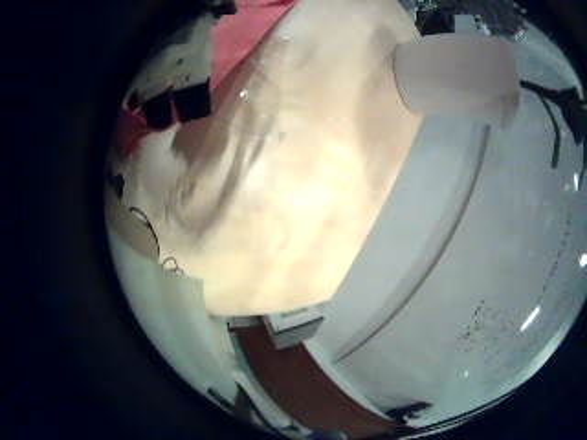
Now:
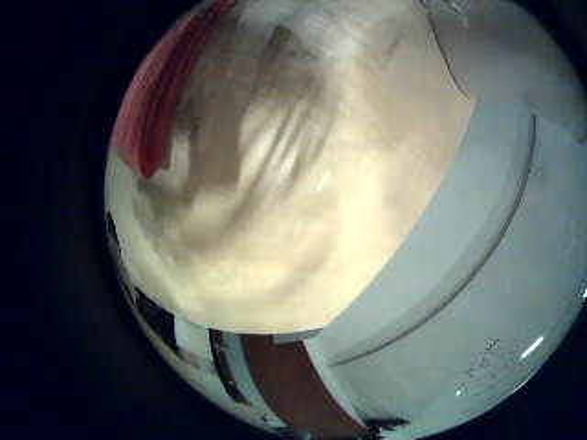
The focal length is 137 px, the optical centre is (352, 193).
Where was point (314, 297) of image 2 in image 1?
[326, 254]
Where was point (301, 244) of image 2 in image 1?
[326, 203]
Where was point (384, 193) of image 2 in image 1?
[366, 174]
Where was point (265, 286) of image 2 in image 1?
[299, 240]
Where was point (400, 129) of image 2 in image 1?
[373, 140]
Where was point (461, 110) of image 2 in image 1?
[411, 124]
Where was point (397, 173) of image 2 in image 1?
[372, 163]
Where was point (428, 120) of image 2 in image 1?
[388, 133]
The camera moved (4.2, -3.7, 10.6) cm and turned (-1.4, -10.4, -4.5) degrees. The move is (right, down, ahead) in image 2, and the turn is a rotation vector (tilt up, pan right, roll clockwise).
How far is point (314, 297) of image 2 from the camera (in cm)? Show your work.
In image 1: (326, 254)
Lens distortion: too large to triangulate
Depth ≈ 16.5 cm
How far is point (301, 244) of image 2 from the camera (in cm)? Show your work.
In image 1: (326, 203)
Lens distortion: small
Corrected for the turn = (326, 203) rotated by (1.4, 10.4, 4.5) degrees = (351, 198)
Shift in x = 351 - 301 = 50 px
Pixels from centre = 351 - 352 = -1 px
Depth = (focal length × move right - pixels from centre × move ahead) / shift = (137 × 4.2 - (-1) × 10.6) / 50 = (575.4 - (-10.6)) / 50 = 586 / 50 = 11.7 cm
